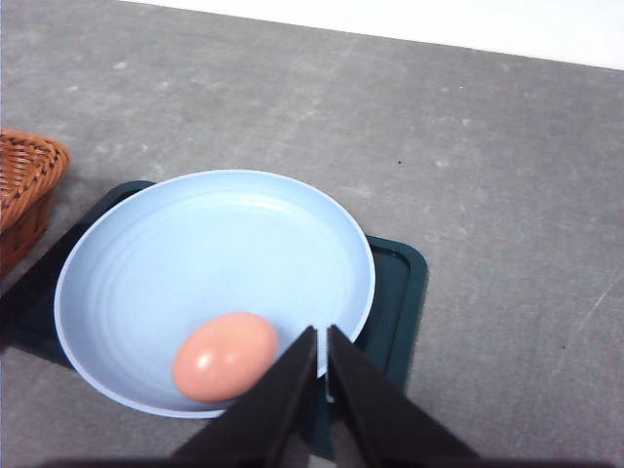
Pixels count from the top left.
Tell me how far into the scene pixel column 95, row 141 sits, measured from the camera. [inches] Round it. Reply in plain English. Seen from the camera, pixel column 95, row 141 lies at a depth of 17 inches.
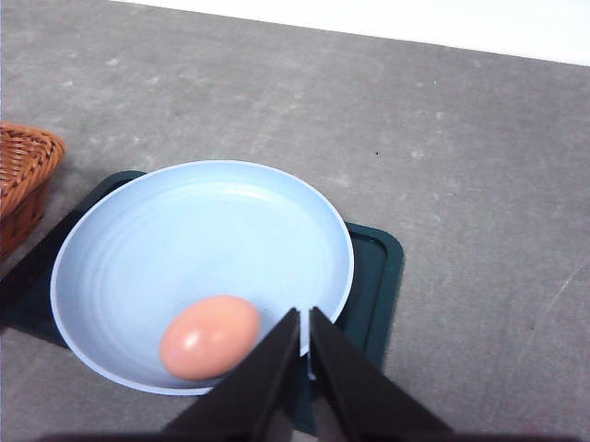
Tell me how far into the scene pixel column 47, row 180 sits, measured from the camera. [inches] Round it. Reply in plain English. Seen from the camera, pixel column 47, row 180 lies at a depth of 13 inches.
